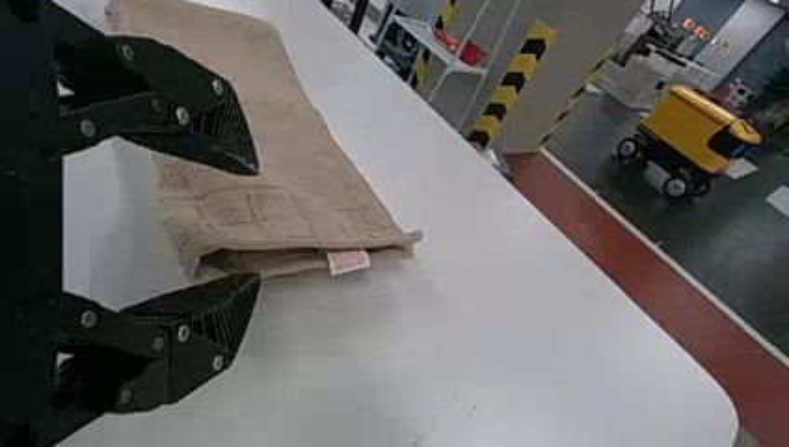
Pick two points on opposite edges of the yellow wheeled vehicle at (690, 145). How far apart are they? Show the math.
Physical size ≈ 71.1 cm
Opposite edges: (654, 111), (719, 172)
Size in pixels = √((719 − 654)² + (172 − 111)²) = 89 px
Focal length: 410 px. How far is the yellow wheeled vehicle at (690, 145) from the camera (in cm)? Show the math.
Depth = focal length × physical size ÷ size in pixels = 410 × 71.1 ÷ 89 = 327.5 cm
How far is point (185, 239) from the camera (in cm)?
24.7
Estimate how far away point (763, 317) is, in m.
2.489
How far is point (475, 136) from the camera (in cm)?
242.3
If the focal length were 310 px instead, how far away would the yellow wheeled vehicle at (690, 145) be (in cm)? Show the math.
Depth = focal length × physical size ÷ size in pixels = 310 × 71.1 ÷ 89 = 247.7 cm
